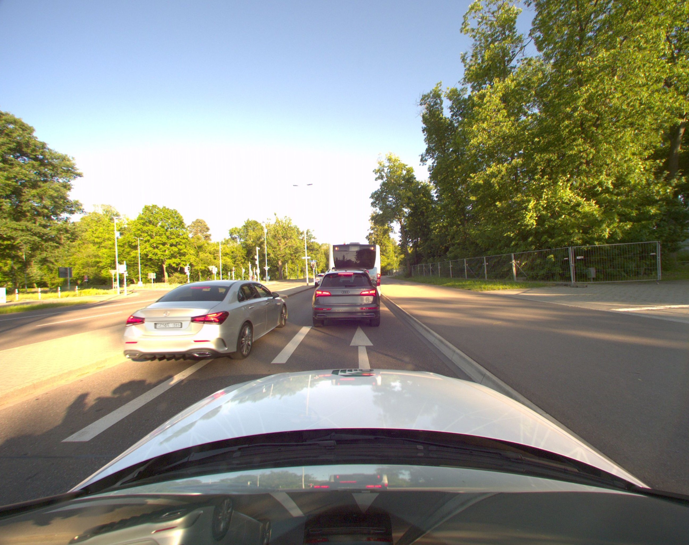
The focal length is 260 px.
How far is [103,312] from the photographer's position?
11.9 meters

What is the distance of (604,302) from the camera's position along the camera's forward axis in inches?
317

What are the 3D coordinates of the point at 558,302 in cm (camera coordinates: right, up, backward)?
(690, -104, -853)

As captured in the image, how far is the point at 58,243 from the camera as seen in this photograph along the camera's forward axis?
26817 millimetres

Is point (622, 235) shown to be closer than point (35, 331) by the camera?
No

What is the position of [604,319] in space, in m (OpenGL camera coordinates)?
(5.74, -1.08, -5.80)

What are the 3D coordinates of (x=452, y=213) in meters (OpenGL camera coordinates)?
(11.42, 6.32, -28.65)

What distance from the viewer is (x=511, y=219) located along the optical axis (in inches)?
752

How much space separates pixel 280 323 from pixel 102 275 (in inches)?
3533

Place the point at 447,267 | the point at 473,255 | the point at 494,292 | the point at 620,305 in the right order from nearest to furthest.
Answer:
1. the point at 620,305
2. the point at 494,292
3. the point at 473,255
4. the point at 447,267

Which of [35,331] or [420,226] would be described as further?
[420,226]

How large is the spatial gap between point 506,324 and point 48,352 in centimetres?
927

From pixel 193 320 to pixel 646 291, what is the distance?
14.4 metres

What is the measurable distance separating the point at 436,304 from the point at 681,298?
22.9ft

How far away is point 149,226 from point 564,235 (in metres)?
81.2

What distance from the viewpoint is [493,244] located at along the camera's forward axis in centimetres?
1973

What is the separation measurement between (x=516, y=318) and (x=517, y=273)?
13.2 meters

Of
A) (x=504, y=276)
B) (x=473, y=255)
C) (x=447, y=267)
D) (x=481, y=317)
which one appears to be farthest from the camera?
(x=447, y=267)

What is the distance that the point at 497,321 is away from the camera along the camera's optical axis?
6.36m

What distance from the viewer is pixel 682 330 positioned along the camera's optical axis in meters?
4.65

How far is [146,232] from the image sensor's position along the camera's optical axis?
65.6 metres

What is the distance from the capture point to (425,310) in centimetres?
853

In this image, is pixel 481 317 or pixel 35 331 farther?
pixel 35 331
